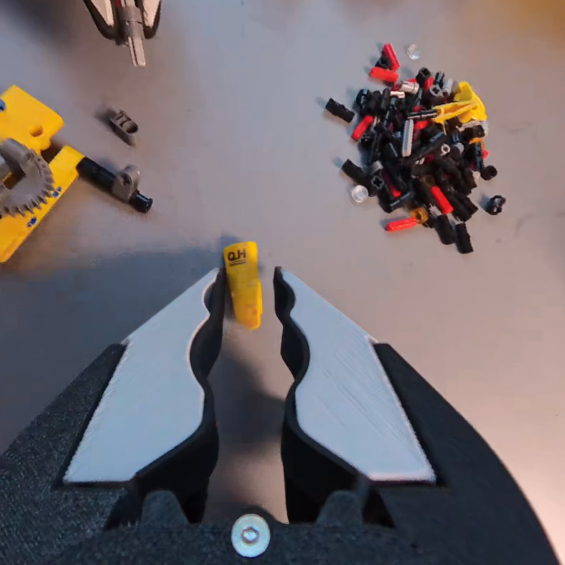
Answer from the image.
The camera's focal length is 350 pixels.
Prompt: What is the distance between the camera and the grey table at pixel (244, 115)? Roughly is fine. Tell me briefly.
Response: Depth: 19 cm.

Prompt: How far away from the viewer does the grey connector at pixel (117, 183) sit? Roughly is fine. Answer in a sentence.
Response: The grey connector at pixel (117, 183) sits about 15 cm away.

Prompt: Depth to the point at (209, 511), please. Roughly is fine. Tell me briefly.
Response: Estimated at 13 cm.

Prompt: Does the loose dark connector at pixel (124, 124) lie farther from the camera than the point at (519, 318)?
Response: No

